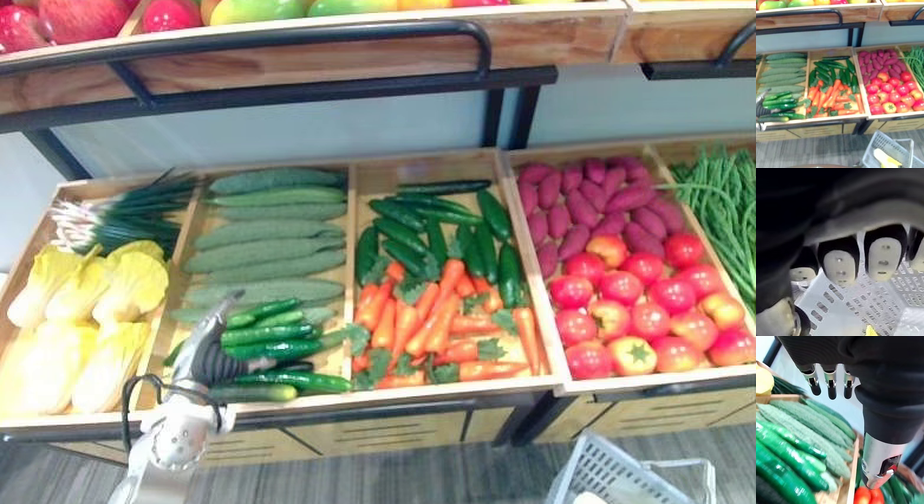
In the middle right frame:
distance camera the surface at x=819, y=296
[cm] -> 25.2 cm
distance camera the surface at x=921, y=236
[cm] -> 7.9 cm
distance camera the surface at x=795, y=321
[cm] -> 10.1 cm
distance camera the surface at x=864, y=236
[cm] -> 9.4 cm
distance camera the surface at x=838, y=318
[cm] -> 27.3 cm
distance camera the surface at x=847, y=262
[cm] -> 9.5 cm
